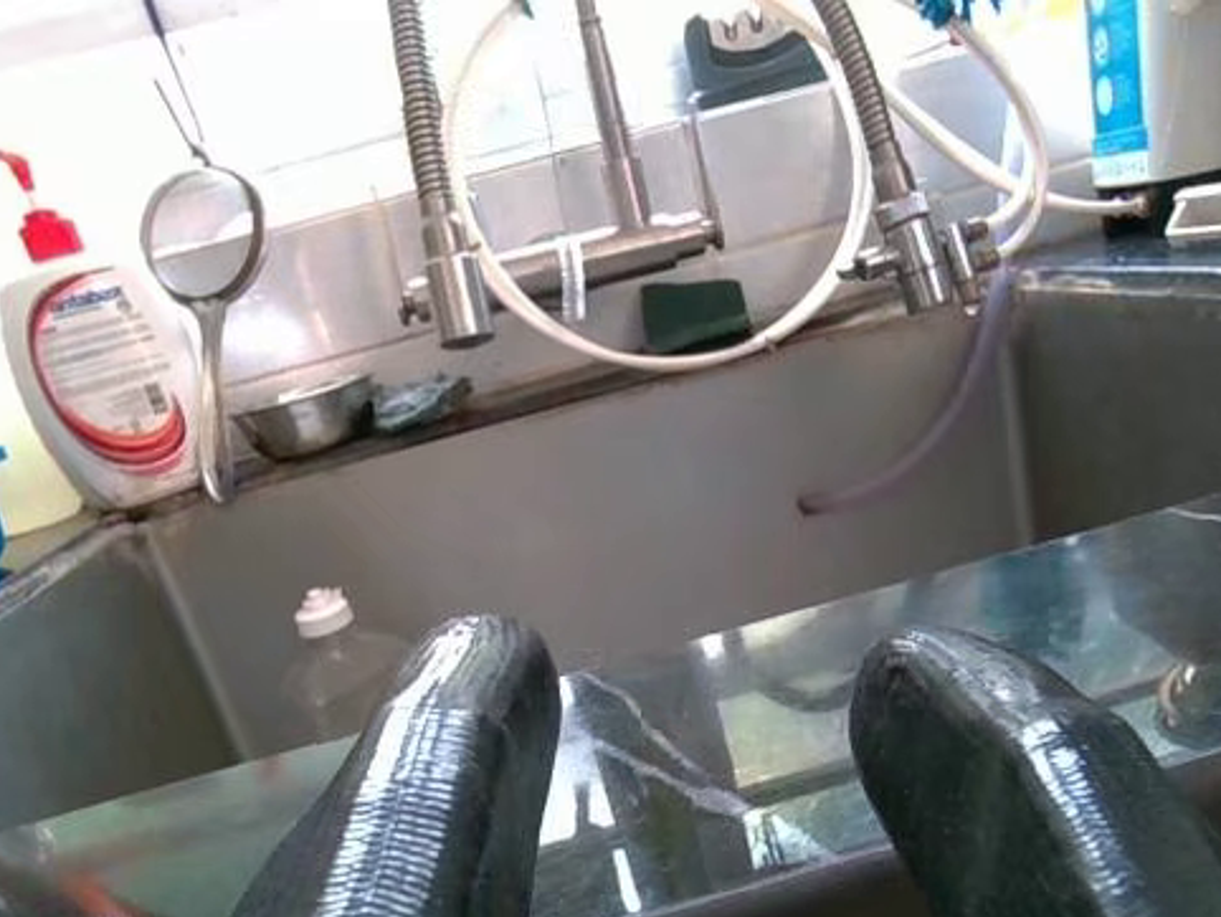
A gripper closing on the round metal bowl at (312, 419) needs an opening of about 3.5 cm.
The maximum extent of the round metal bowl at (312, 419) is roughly 6.8 cm.
